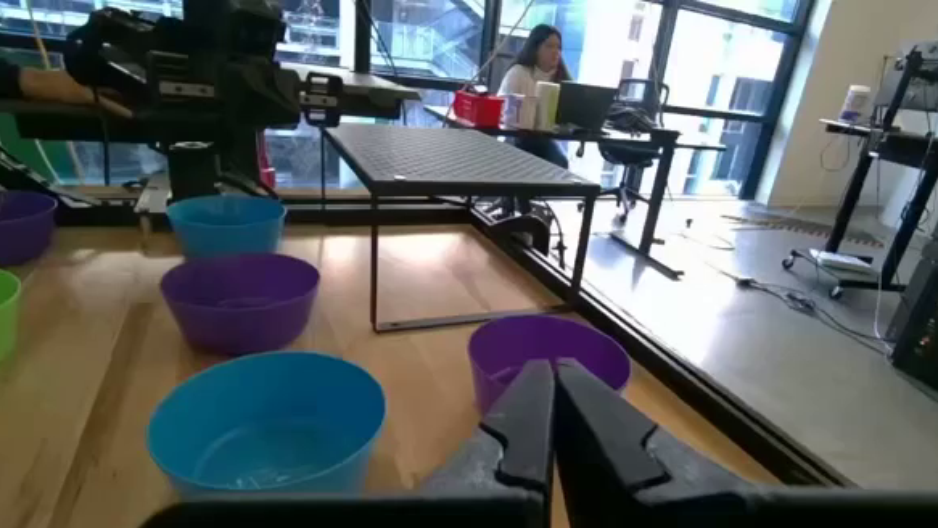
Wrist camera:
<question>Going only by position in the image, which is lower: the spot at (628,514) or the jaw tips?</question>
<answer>the spot at (628,514)</answer>
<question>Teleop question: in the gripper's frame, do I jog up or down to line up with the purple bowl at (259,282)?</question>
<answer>down</answer>
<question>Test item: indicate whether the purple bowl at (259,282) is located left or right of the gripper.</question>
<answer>left</answer>
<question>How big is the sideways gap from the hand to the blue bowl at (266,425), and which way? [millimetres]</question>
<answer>left: 161 mm</answer>
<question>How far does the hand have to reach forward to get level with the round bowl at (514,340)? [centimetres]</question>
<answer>28.7 cm</answer>
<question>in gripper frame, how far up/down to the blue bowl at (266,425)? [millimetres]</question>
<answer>down: 137 mm</answer>
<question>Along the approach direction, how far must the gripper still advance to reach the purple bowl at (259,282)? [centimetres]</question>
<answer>35.5 cm</answer>
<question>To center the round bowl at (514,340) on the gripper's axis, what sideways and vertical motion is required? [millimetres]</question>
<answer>left: 5 mm, then down: 129 mm</answer>
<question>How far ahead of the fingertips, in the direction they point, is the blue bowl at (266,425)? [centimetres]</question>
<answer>18.0 cm</answer>
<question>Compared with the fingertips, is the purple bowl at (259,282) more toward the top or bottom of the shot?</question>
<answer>top</answer>
